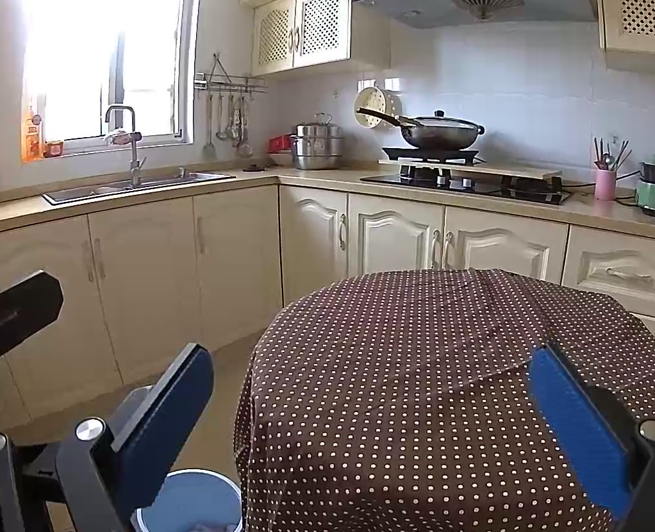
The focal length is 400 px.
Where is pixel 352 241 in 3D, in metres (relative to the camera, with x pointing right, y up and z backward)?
(0.097, 0.093, -1.526)

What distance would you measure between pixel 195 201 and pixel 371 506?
1346 millimetres

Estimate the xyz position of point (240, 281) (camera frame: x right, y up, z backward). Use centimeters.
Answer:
(-38.0, -6.8, -169.1)

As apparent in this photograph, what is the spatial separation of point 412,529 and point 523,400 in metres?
0.178

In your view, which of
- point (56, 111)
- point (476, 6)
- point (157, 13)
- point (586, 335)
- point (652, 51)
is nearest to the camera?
point (586, 335)

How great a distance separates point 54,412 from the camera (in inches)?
44.48

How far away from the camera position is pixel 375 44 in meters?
1.709

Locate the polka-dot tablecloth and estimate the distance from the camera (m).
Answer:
(435, 368), 0.438 m

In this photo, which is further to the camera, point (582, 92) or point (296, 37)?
point (296, 37)

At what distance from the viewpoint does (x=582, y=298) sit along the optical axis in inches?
23.22

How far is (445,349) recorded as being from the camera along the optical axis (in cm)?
48.0

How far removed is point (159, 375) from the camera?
1471 mm

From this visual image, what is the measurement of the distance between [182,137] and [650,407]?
2.186 m

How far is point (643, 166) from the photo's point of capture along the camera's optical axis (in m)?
0.908

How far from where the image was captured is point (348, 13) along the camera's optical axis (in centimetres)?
156.2

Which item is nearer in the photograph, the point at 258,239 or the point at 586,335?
the point at 586,335

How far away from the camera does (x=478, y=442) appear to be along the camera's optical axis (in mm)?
315

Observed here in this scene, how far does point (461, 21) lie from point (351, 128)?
0.836 meters
